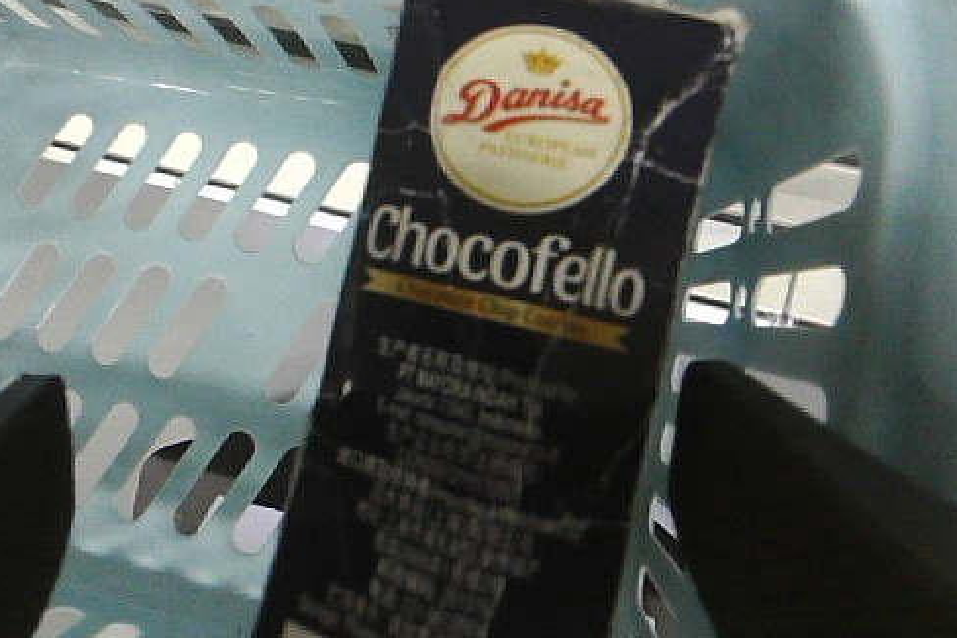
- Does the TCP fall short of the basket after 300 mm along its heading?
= no
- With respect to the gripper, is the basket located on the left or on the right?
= left
